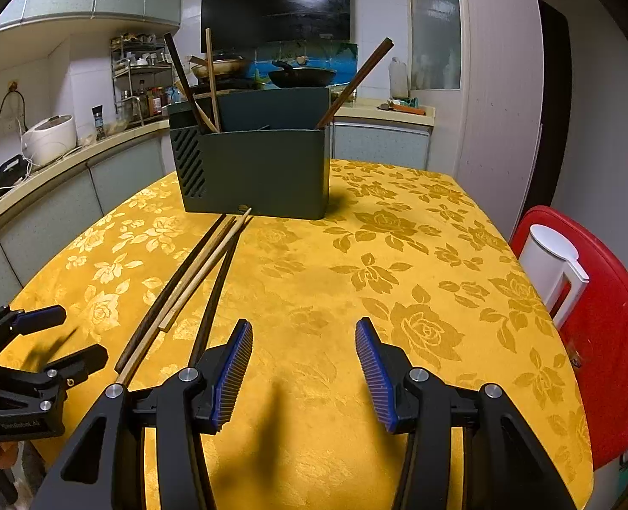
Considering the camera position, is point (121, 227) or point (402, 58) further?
point (402, 58)

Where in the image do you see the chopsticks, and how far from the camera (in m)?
(196, 280), 0.222 m

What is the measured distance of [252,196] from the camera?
324mm

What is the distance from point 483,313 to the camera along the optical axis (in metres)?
0.196

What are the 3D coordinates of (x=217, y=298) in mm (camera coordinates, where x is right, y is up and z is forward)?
(-82, -37, 211)

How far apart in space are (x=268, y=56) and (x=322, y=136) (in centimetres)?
141.1

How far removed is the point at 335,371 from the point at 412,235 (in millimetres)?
206

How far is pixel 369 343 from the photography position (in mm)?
99

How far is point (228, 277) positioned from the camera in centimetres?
23.5

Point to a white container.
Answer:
[548, 263]

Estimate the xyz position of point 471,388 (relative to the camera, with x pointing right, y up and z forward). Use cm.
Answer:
(11.0, -9.1, 14.0)

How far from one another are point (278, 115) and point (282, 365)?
0.286 m

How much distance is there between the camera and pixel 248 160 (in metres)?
0.295

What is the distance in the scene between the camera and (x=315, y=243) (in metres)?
0.285

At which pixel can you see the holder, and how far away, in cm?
(256, 170), 30.2 cm

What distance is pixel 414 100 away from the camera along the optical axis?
91.8cm

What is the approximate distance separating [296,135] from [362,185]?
0.644 ft

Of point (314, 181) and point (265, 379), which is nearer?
point (265, 379)

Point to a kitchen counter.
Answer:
(52,174)

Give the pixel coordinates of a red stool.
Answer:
(612, 335)

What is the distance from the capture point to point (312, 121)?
29.6cm

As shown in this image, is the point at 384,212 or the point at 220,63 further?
the point at 220,63
